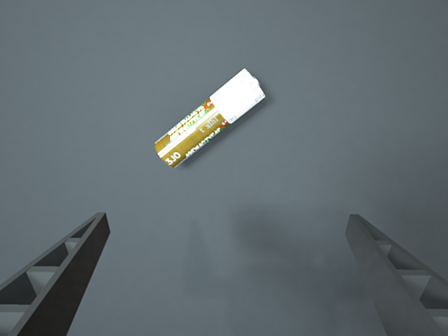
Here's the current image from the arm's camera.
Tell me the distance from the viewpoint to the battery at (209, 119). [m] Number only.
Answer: 0.156
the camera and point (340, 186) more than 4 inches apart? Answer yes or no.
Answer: Yes
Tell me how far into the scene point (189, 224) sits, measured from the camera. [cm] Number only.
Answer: 19.2
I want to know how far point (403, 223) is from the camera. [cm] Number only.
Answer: 17.8
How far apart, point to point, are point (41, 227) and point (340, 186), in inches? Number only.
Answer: 7.8
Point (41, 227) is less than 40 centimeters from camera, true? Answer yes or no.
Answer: Yes
